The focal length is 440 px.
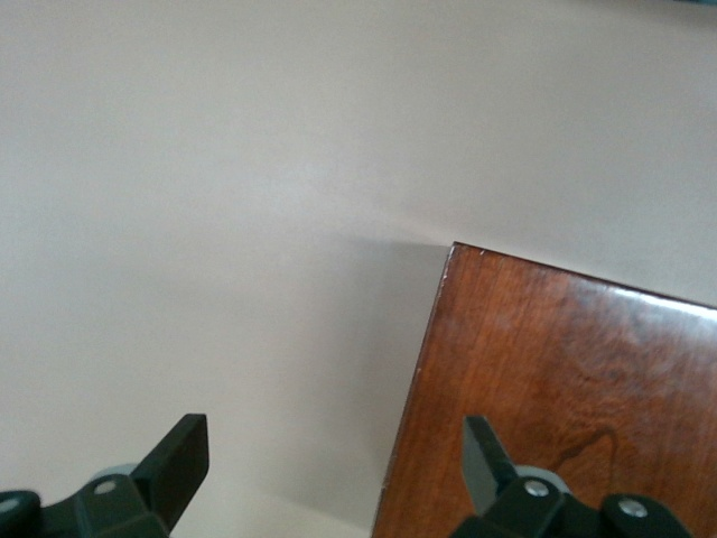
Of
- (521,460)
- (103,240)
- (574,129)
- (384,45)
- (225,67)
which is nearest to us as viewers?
(521,460)

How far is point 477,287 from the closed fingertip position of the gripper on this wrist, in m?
0.226

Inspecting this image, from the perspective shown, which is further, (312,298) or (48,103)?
(48,103)

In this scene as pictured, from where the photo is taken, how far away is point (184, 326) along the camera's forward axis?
638mm

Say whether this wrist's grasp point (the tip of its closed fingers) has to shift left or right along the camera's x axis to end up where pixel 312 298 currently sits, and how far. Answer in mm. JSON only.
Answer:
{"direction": "left", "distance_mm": 59}

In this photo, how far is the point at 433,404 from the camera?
14.49 inches

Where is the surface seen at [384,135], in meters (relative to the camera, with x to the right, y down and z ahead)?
(0.030, -0.184, 0.575)

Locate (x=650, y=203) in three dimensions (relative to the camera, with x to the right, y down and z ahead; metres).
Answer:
(0.349, -0.085, 0.521)

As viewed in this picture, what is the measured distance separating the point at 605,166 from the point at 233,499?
682 mm

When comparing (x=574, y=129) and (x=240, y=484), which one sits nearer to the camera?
(x=574, y=129)

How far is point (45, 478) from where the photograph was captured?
0.693 metres

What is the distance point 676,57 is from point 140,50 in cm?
71.3

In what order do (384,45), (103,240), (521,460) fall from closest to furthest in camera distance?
(521,460), (384,45), (103,240)

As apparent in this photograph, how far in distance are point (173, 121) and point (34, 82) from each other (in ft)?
0.810

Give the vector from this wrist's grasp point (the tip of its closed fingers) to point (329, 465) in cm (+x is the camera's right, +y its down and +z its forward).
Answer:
(-3.5, 20.6, 44.2)

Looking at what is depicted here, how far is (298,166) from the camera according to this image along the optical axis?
599 millimetres

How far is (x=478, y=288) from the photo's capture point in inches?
14.07

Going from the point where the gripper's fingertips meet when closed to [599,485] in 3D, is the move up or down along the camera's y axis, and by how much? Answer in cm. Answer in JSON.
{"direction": "down", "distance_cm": 10.8}

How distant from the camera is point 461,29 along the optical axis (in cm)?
55.3

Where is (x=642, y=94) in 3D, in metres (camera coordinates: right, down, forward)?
(0.338, -0.216, 0.518)

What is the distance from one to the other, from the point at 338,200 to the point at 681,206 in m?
0.421

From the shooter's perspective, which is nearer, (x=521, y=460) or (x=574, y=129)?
(x=521, y=460)

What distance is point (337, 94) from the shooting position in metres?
0.585

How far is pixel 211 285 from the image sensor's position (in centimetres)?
62.9

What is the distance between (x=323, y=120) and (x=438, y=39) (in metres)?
0.181

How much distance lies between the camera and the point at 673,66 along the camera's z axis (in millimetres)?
511

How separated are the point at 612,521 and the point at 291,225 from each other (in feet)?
1.792
